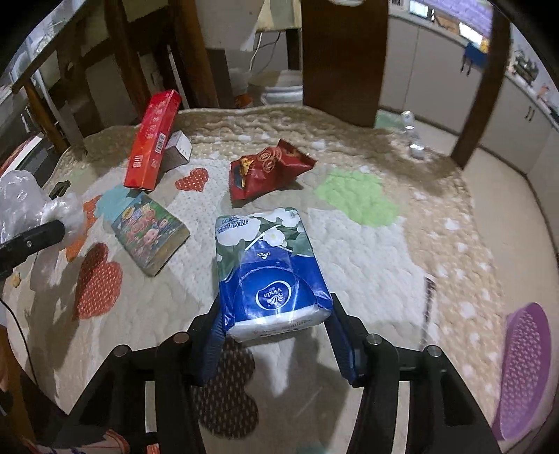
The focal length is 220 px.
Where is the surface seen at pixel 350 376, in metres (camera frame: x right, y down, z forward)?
(0.027, 0.050, 0.064)

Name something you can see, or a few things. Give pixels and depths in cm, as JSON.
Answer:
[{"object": "small white box", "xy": [178, 149], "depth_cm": 23.5}, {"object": "flat cartoon-printed packet", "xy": [150, 232], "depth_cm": 17.6}, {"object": "blue-and-white tissue pack", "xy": [269, 269], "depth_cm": 10.2}, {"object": "quilted cover", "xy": [384, 251], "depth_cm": 17.1}, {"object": "long red box", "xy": [151, 141], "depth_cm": 20.7}, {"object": "crumpled red snack bag", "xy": [269, 167], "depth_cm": 19.6}]

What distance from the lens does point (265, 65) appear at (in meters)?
1.043

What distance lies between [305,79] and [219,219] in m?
0.205

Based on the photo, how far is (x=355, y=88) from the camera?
188mm

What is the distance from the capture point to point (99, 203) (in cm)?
23.9

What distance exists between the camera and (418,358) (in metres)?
0.062

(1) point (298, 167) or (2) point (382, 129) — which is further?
(2) point (382, 129)

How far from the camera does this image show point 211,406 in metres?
0.115

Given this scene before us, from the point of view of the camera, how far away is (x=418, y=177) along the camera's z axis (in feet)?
0.721

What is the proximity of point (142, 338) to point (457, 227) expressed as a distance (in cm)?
32.9

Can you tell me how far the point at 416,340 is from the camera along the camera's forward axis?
5.05 inches

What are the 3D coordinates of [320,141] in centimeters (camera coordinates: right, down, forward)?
(5.8, -12.7, 24.9)

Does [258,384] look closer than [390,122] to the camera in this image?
Yes

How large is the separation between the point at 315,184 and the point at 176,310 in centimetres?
18.2

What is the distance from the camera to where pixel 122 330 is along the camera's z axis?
145 mm

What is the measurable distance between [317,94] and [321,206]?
0.143 metres

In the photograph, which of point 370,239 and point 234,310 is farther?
point 370,239
